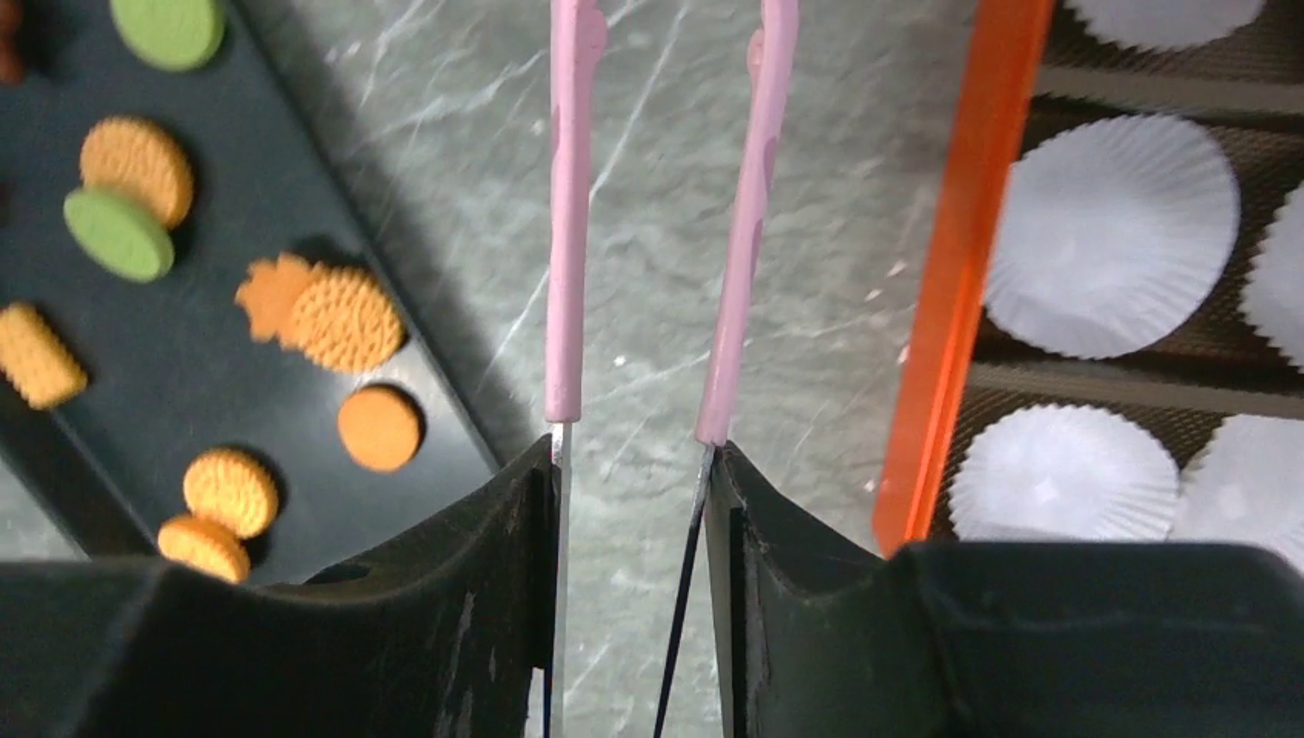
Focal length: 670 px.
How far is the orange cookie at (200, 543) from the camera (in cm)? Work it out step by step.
Physical span ≈ 4.7 cm
Edge pixels: (160, 529), (249, 562)
Apparent span = √((249 - 160)² + (562 - 529)²) = 95 px
Distance = focal length · physical span / apparent span = 670 · 4.7 / 95 = 33.1 cm
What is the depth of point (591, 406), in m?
0.322
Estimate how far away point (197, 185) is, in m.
0.305
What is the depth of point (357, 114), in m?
0.289
